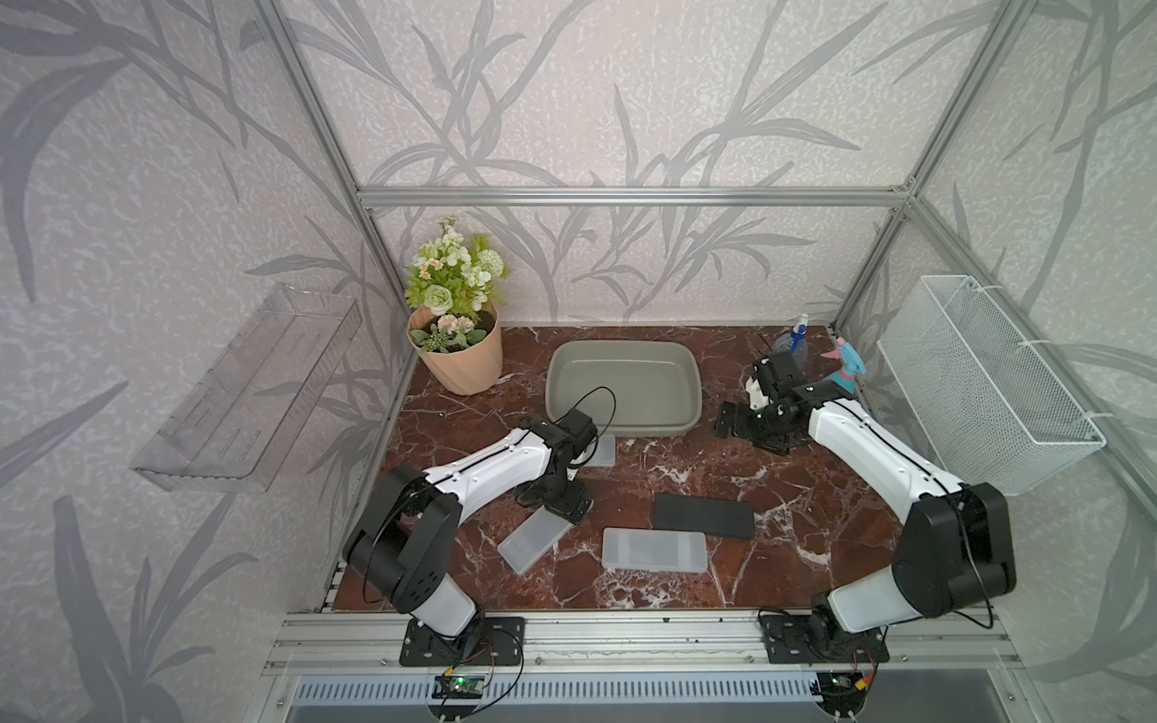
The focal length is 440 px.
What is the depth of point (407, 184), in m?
0.957
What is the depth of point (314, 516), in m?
0.854
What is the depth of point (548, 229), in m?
1.052
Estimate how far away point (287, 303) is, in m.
0.790
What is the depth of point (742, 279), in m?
1.173
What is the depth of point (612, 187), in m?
0.968
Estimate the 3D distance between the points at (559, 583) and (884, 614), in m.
0.516
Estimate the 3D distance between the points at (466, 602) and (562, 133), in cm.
84.5
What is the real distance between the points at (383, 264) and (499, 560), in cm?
73.7
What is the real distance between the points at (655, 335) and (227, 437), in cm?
90.9
